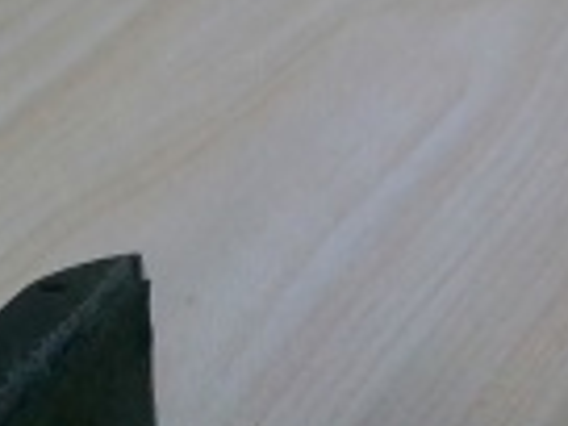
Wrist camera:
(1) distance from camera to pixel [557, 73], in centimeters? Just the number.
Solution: 16.2
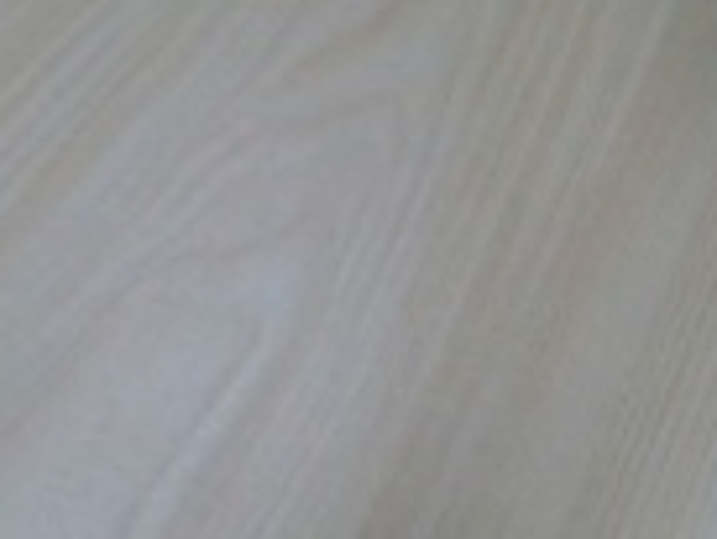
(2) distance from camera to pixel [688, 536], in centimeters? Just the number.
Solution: 20.2
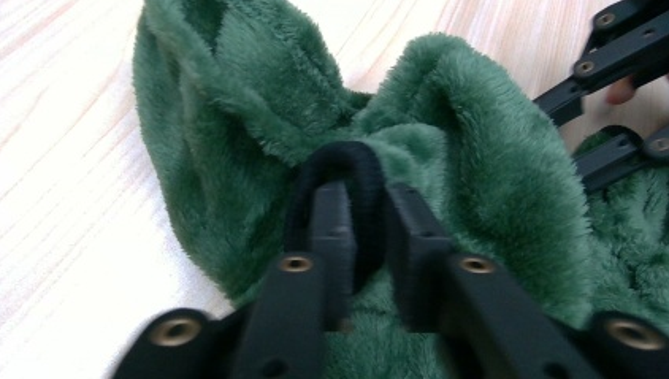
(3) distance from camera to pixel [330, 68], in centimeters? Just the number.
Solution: 15.3
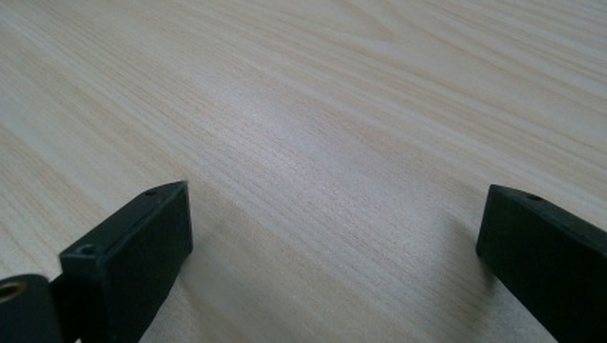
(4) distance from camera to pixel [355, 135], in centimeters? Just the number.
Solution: 11.8
